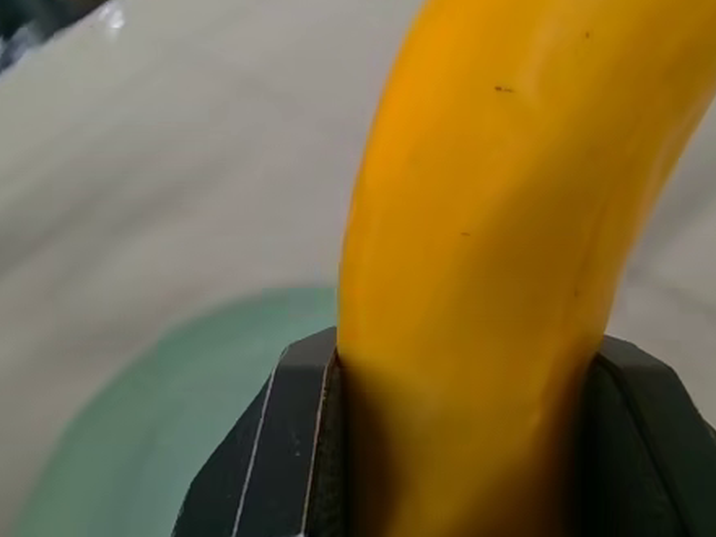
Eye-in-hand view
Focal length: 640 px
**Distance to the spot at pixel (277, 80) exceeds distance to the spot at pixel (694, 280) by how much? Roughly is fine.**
The spot at pixel (277, 80) is farther by 201 mm.

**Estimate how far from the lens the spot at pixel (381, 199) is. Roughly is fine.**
Estimated at 74 mm.

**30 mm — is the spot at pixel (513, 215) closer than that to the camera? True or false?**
false

